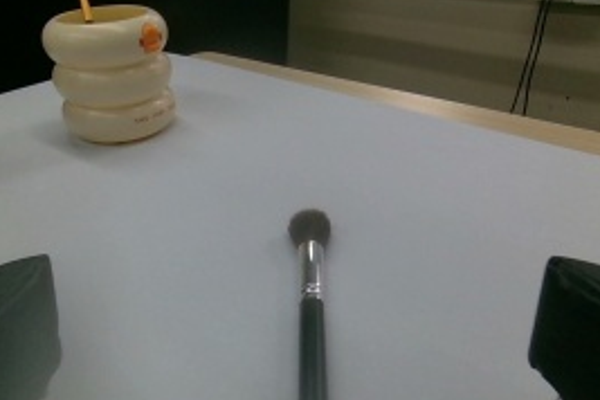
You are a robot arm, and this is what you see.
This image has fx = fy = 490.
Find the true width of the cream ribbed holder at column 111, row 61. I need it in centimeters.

About 9.4 centimeters

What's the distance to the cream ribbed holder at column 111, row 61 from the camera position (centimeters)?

About 38.1 centimeters

